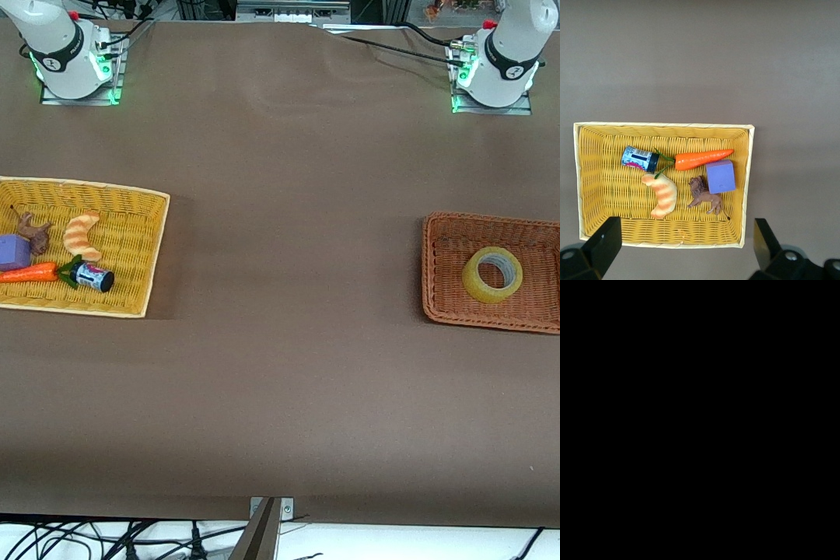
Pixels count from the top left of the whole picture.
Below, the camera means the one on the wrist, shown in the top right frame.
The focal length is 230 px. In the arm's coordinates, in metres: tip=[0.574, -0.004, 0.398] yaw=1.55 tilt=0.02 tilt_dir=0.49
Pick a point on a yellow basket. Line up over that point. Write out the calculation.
Yellow basket: at (663, 125)
Spot straight below the gripper: (697, 144)
Gap right in the picture ~ -0.070 m
Gap up in the picture ~ 0.052 m
Picture right, in the arm's axes = (cos(yaw), sin(yaw)) = (cos(1.55), sin(1.55)) = (0.021, 1.000)
Picture up, in the arm's axes = (-sin(yaw), cos(yaw)) = (-1.000, 0.021)
Move = gap right * picture right + gap up * picture up = -0.070 * (0.021, 1.000) + 0.052 * (-1.000, 0.021) = (-0.053, -0.069) m
Goal = tip + move = (0.574, -0.004) + (-0.053, -0.069) = (0.521, -0.073) m
Length of the move = sqrt((-0.053)**2 + (-0.069)**2) = 0.087 m
Lined up to begin with (within 0.02 m)? 0.087 >= 0.02, so no
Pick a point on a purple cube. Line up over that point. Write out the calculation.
Purple cube: at (720, 176)
Spot straight below the gripper: (697, 144)
Gap right in the picture ~ 0.051 m
Gap up in the picture ~ -0.064 m
Picture right, in the arm's axes = (cos(yaw), sin(yaw)) = (cos(1.55), sin(1.55)) = (0.021, 1.000)
Picture up, in the arm's axes = (-sin(yaw), cos(yaw)) = (-1.000, 0.021)
Move = gap right * picture right + gap up * picture up = 0.051 * (0.021, 1.000) + (-0.064) * (-1.000, 0.021) = (0.065, 0.050) m
Goal = tip + move = (0.574, -0.004) + (0.065, 0.050) = (0.639, 0.046) m
Length of the move = sqrt(0.065**2 + 0.050**2) = 0.082 m
Lined up to begin with (within 0.02 m)? 0.082 >= 0.02, so no
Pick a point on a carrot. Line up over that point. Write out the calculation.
Carrot: at (700, 158)
Spot straight below the gripper: (697, 144)
Gap right in the picture ~ 0.008 m
Gap up in the picture ~ -0.030 m
Picture right, in the arm's axes = (cos(yaw), sin(yaw)) = (cos(1.55), sin(1.55)) = (0.021, 1.000)
Picture up, in the arm's axes = (-sin(yaw), cos(yaw)) = (-1.000, 0.021)
Move = gap right * picture right + gap up * picture up = 0.008 * (0.021, 1.000) + (-0.030) * (-1.000, 0.021) = (0.030, 0.007) m
Goal = tip + move = (0.574, -0.004) + (0.030, 0.007) = (0.604, 0.003) m
Length of the move = sqrt(0.030**2 + 0.007**2) = 0.031 m
Lined up to begin with (within 0.02 m)? 0.031 >= 0.02, so no
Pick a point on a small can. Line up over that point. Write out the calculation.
Small can: at (639, 158)
Spot straight below the gripper: (697, 144)
Gap right in the picture ~ -0.132 m
Gap up in the picture ~ -0.025 m
Picture right, in the arm's axes = (cos(yaw), sin(yaw)) = (cos(1.55), sin(1.55)) = (0.021, 1.000)
Picture up, in the arm's axes = (-sin(yaw), cos(yaw)) = (-1.000, 0.021)
Move = gap right * picture right + gap up * picture up = -0.132 * (0.021, 1.000) + (-0.025) * (-1.000, 0.021) = (0.022, -0.133) m
Goal = tip + move = (0.574, -0.004) + (0.022, -0.133) = (0.596, -0.137) m
Length of the move = sqrt(0.022**2 + (-0.133)**2) = 0.135 m
Lined up to begin with (within 0.02 m)? 0.135 >= 0.02, so no
